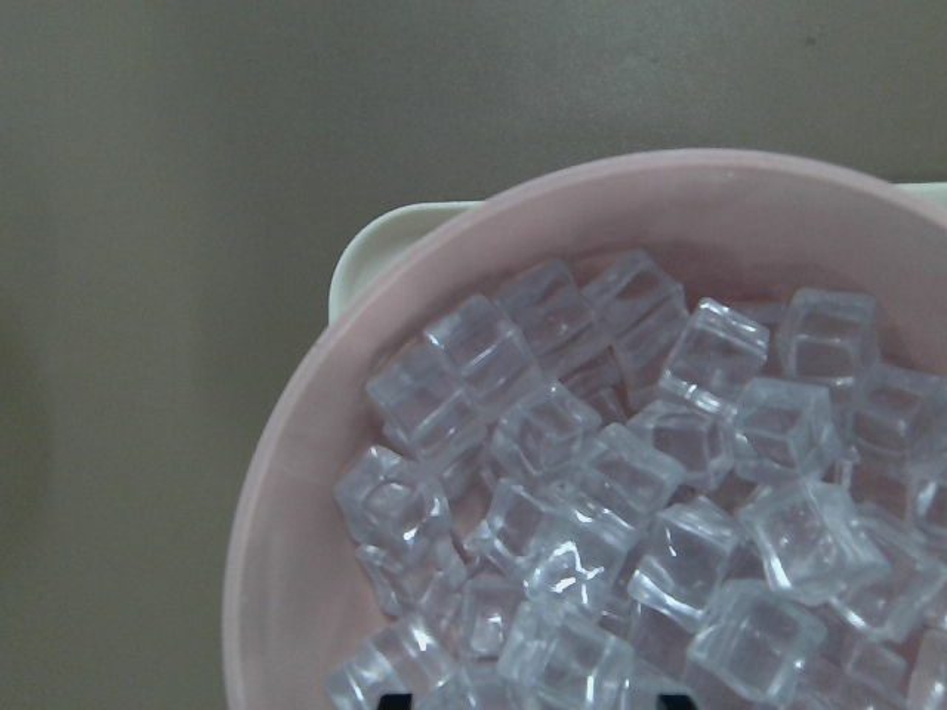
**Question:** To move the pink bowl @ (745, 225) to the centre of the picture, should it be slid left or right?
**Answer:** left

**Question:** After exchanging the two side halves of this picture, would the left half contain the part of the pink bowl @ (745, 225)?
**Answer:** yes

